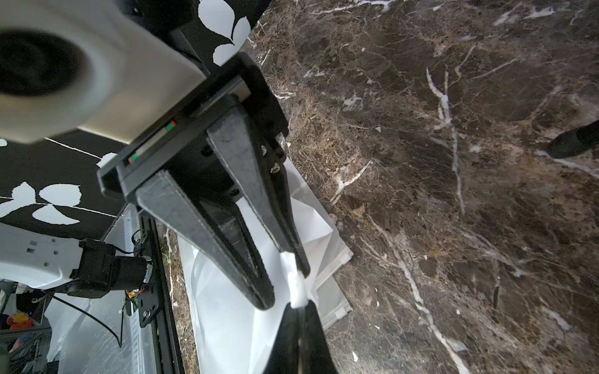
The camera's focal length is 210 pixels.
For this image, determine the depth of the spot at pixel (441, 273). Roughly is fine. 19 cm.
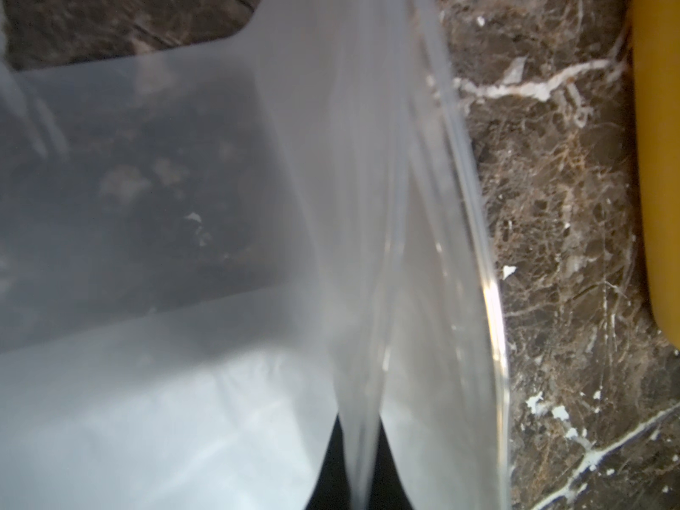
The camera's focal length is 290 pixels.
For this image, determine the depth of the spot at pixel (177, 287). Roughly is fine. 11 cm.
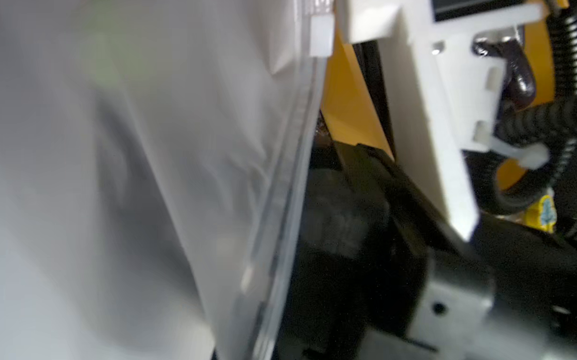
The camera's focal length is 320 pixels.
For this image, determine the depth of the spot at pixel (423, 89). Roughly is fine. 9 cm.
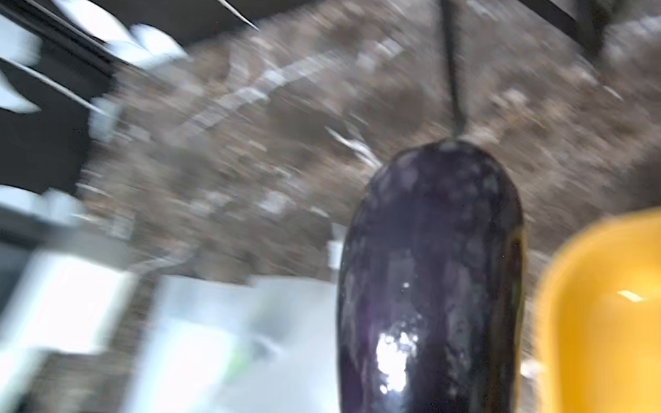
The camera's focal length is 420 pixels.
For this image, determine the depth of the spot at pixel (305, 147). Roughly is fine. 47 cm.
